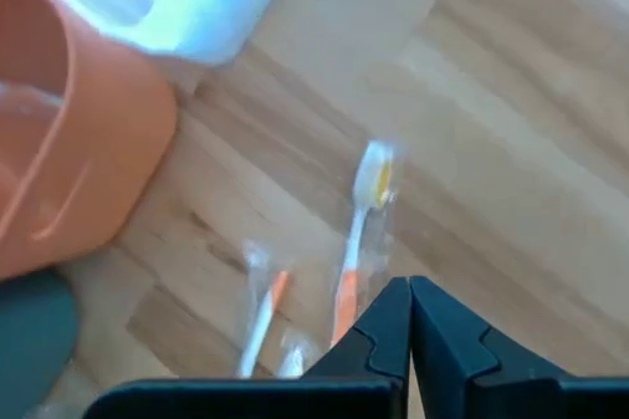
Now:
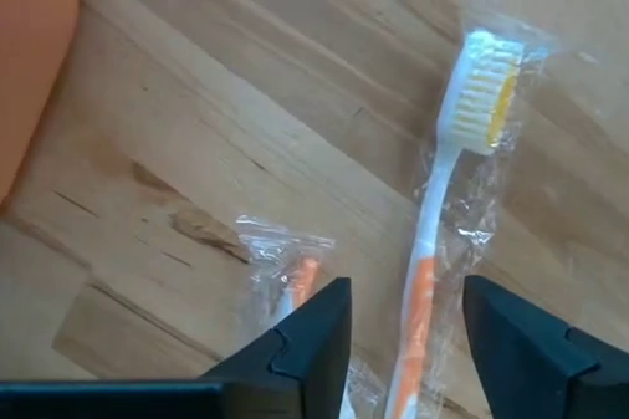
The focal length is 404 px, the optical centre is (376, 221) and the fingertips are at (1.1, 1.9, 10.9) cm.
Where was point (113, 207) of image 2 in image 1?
[177, 238]
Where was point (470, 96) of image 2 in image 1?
[367, 175]
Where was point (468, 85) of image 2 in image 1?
[366, 169]
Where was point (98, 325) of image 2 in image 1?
[155, 313]
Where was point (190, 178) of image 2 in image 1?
[221, 222]
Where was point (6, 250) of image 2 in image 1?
[112, 264]
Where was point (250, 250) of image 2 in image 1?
[249, 266]
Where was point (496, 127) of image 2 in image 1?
[381, 192]
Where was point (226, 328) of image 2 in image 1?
[231, 315]
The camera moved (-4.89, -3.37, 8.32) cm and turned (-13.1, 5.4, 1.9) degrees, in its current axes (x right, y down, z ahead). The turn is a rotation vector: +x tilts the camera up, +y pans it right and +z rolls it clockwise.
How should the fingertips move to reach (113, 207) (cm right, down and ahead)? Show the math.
In image 1: (177, 238)
Lens distortion: small
Corrected for the turn = (177, 238) rotated by (13.1, -5.4, -1.9) degrees = (123, 151)
Parallax in y = 151 - 207 = -56 px
Pixels from centre = 151 - 221 = -70 px
Depth = (focal length × move down - pixels from centre × move ahead) / parallax = (404 × (-3.37) - (-70) × 8.32) / (-56) = (-1361.48 - (-582.4)) / (-56) = -779.08 / (-56) = 13.9 cm
Right of the camera = (x - centre x) × depth / focal length = (113 - 376) × 13.9 / 404 = -9.0 cm
Down from the camera = (y - centre y) × depth / focal length = (207 - 221) × 13.9 / 404 = -0.5 cm
From the fingertips = (right, down, depth) - fingertips = (-9.0, -0.5, 13.9) - (1.1, 1.9, 10.9) = (-10.1, -2.4, 3.0) cm
Between the fingers? no
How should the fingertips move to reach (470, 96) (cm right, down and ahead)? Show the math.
In image 1: (367, 175)
Lens distortion: small
Corrected for the turn = (367, 175) rotated by (13.1, -5.4, -1.9) degrees = (324, 77)
Parallax in x = 324 - 470 = -146 px
Pixels from centre = 324 - 376 = -52 px
Depth = (focal length × move right - pixels from centre × move ahead) / parallax = (404 × (-4.89) - (-52) × 8.32) / (-146) = (-1975.56 - (-432.64)) / (-146) = -1542.92 / (-146) = 10.6 cm
Right of the camera = (x - centre x) × depth / focal length = (470 - 376) × 10.6 / 404 = 2.5 cm
Down from the camera = (y - centre y) × depth / focal length = (96 - 221) × 10.6 / 404 = -3.3 cm
From the fingertips = (right, down, depth) - fingertips = (2.5, -3.3, 10.6) - (1.1, 1.9, 10.9) = (1.4, -5.2, -0.3) cm
Between the fingers? no
